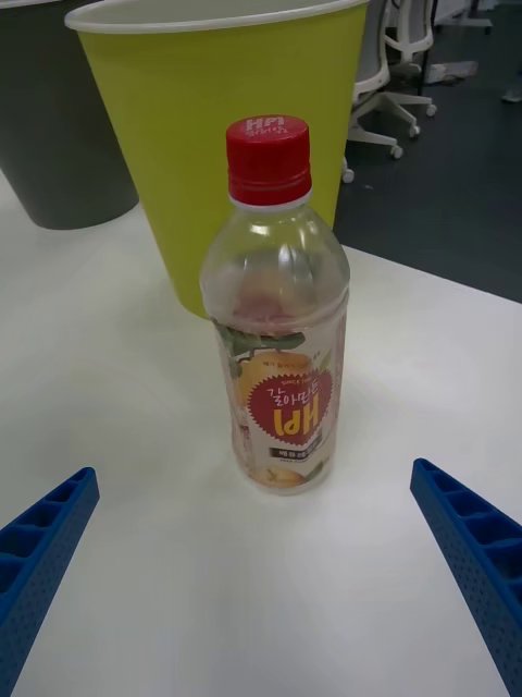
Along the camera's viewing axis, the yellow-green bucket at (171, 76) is 10 inches out.
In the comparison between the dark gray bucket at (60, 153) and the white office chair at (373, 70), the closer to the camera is the dark gray bucket.
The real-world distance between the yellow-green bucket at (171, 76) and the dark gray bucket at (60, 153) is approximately 12 inches.
